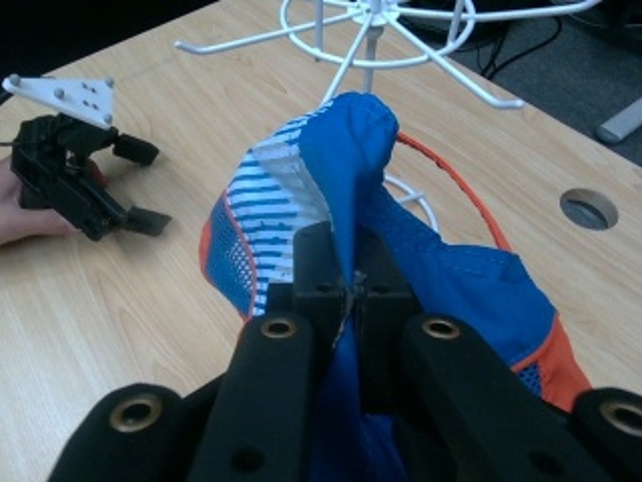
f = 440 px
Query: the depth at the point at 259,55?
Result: It's about 21.7in away.
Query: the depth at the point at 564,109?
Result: It's about 58.5in away.
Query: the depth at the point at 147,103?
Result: It's about 19.6in away.
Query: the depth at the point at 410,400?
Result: It's about 2.9in away.
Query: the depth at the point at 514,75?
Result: It's about 62.5in away.
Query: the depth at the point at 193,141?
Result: It's about 18.3in away.
